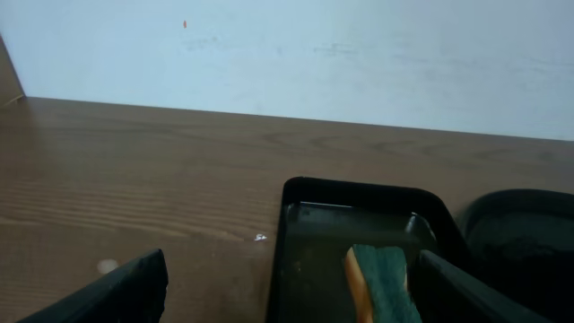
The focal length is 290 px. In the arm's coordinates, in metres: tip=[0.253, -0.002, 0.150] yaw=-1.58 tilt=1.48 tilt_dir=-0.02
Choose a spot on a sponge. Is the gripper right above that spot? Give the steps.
Sponge: at (375, 266)
Going straight down, the gripper lands: below the image
Gap right in the image ≈ 0.089 m
Gap up in the image ≈ 0.110 m
Image right, in the arm's axes = (cos(yaw), sin(yaw)) = (cos(-1.58), sin(-1.58)) = (-0.009, -1.000)
Image up, in the arm's axes = (-sin(yaw), cos(yaw)) = (1.000, -0.009)
Move = gap right × image right + gap up × image up = 0.089 × (-0.009, -1.000) + 0.110 × (1.000, -0.009) = (0.109, -0.090) m
Target = tip + move = (0.253, -0.002) + (0.109, -0.090) = (0.362, -0.092) m
Distance to move = √(0.109² + (-0.090)²) = 0.141 m
Lined up (within 0.02 m)? 0.141 ≥ 0.02, so no
